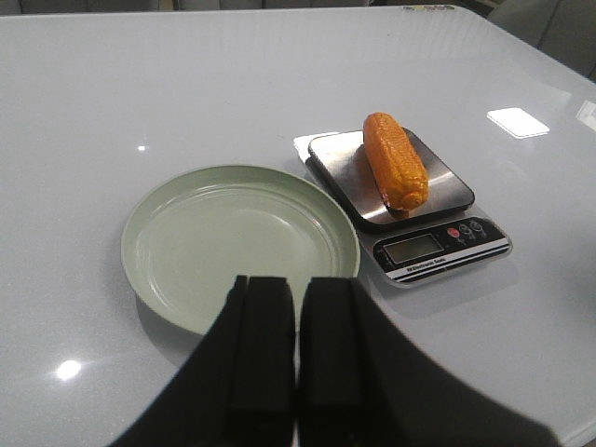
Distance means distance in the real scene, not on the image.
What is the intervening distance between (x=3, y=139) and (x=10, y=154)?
30 millimetres

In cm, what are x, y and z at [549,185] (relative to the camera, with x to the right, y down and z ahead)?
(30.8, -2.1, 56.4)

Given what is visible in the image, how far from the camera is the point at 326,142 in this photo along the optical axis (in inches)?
19.50

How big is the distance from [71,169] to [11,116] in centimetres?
12.4

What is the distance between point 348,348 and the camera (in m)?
0.09

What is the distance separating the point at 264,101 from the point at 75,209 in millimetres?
291

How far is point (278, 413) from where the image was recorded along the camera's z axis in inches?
2.87

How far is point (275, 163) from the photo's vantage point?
521mm

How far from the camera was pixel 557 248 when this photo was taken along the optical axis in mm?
481

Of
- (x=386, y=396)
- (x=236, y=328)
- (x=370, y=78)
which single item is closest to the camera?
(x=386, y=396)

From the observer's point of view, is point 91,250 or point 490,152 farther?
point 490,152

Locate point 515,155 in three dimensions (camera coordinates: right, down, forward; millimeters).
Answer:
(286, -63, 606)

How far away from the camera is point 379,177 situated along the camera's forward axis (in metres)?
0.43

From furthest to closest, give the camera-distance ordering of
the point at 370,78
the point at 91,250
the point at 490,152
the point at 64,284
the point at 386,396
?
1. the point at 370,78
2. the point at 490,152
3. the point at 91,250
4. the point at 64,284
5. the point at 386,396

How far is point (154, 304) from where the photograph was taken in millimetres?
340

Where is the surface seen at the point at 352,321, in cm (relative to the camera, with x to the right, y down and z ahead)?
(1.1, 2.5, 9.7)

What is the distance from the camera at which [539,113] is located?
0.71 m

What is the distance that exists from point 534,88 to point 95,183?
0.69 meters

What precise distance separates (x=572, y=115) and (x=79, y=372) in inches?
29.28

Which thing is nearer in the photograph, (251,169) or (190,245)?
(190,245)

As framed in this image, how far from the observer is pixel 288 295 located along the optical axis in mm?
106

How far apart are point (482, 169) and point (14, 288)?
0.51 m

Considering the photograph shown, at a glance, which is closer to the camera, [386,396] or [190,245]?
[386,396]
